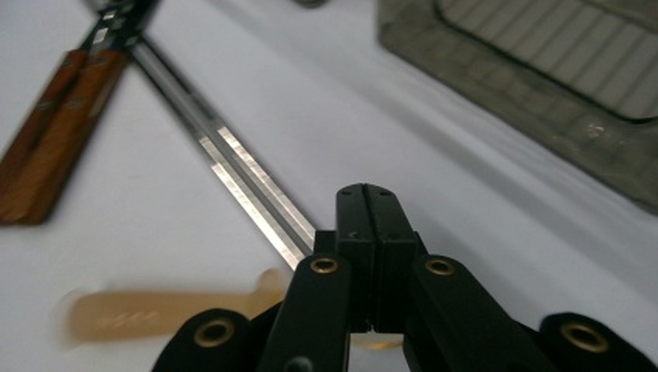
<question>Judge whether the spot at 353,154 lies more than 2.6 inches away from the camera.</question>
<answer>Yes.</answer>
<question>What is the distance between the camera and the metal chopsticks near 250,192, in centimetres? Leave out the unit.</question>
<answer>14.7</answer>
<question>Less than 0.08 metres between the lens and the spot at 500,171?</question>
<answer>No.</answer>
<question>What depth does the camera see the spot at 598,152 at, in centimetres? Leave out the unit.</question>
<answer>13.5</answer>
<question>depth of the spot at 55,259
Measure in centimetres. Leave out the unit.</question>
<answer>14.4</answer>
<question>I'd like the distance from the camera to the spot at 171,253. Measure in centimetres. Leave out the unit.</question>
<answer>14.0</answer>
